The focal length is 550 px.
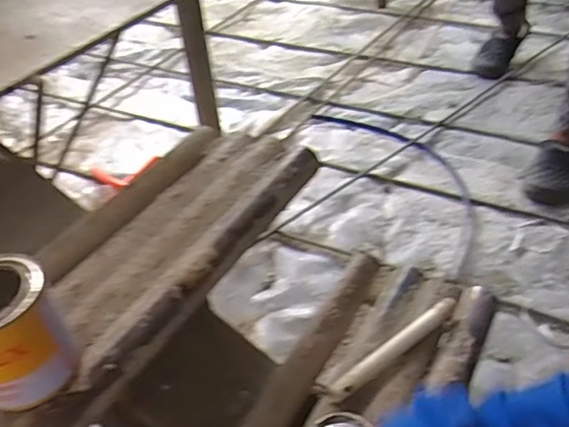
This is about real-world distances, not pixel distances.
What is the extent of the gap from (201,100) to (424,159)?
566 mm

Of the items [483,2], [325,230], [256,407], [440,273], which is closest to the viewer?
[256,407]

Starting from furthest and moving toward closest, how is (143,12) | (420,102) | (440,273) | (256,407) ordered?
1. (420,102)
2. (440,273)
3. (143,12)
4. (256,407)

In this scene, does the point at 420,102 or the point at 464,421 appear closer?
the point at 464,421

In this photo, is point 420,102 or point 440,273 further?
point 420,102

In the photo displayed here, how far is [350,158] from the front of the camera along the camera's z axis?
55.78 inches

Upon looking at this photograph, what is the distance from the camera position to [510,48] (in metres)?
1.662

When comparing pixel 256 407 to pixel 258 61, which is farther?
pixel 258 61

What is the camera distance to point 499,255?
3.565 feet

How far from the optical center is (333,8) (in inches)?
86.03

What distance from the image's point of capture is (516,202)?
1.206 m

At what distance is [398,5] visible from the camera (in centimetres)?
216.9

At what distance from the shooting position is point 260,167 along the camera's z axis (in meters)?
0.703

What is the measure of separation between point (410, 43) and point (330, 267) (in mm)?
1084

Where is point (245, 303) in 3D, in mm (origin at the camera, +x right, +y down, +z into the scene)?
(-75, 175, 1071)

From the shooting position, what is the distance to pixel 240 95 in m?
1.709

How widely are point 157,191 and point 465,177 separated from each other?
888 mm

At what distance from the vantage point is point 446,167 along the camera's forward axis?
1.342 meters

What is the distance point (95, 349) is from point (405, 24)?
1.856 m

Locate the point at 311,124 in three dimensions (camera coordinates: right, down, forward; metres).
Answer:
(0.075, -0.247, 1.542)

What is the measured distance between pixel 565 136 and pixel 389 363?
83.9cm

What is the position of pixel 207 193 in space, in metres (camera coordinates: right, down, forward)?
(-0.095, -0.024, 0.675)

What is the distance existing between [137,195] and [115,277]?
154 millimetres
